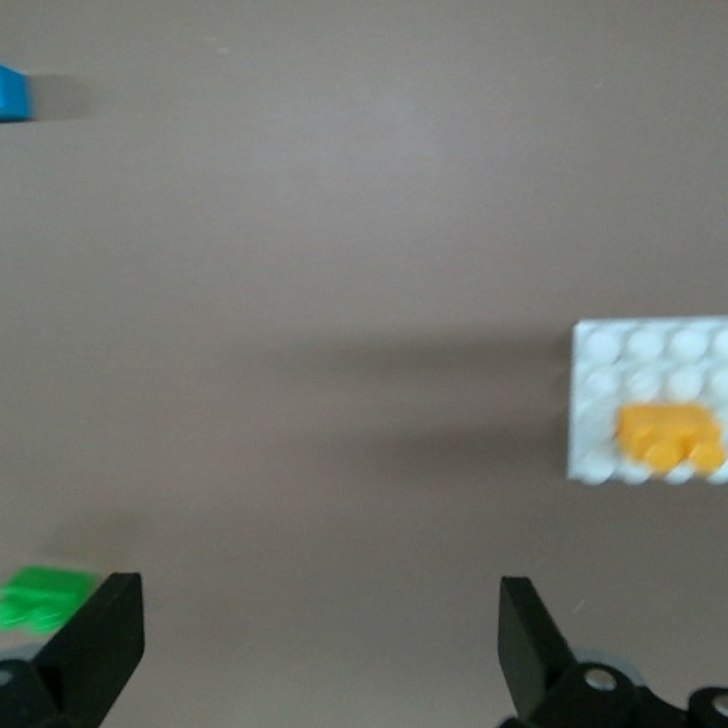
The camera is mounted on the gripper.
left/right shift for the yellow block at (663,435) = 23.0 centimeters right.
the yellow block at (663,435) depth value = 43.8 centimeters.
